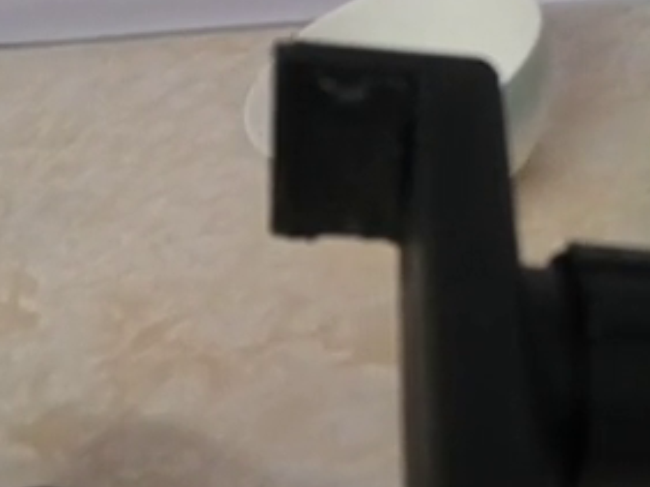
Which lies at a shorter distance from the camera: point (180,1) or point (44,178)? Point (44,178)
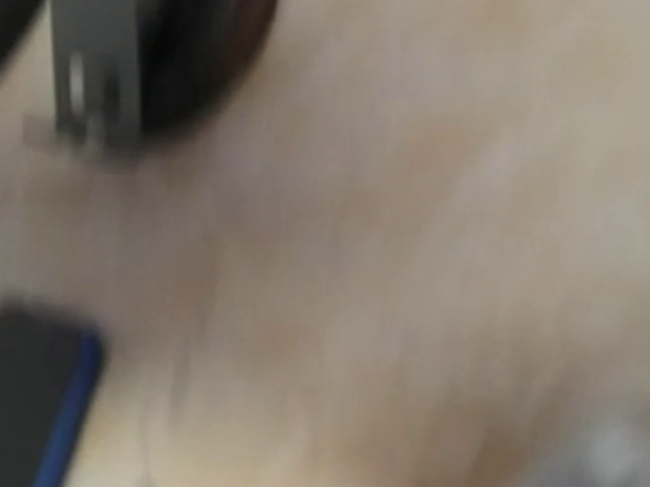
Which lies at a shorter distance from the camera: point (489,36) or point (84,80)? Point (489,36)
